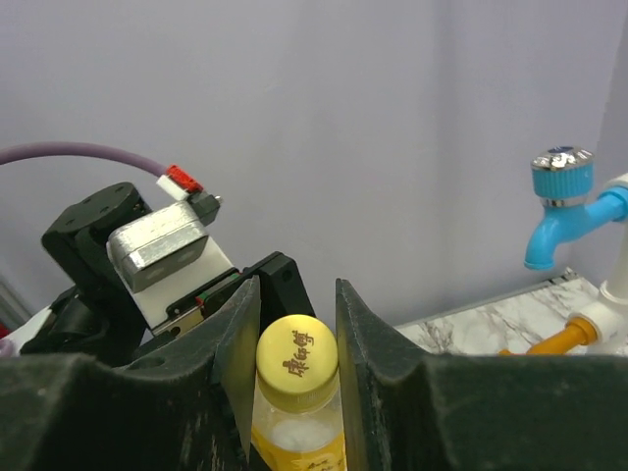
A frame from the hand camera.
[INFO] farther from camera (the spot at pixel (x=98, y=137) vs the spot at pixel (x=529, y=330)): The spot at pixel (x=529, y=330).
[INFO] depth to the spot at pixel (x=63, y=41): 45 centimeters.
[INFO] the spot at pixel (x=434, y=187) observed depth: 67 centimeters.
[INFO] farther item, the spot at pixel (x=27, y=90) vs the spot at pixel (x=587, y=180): The spot at pixel (x=27, y=90).
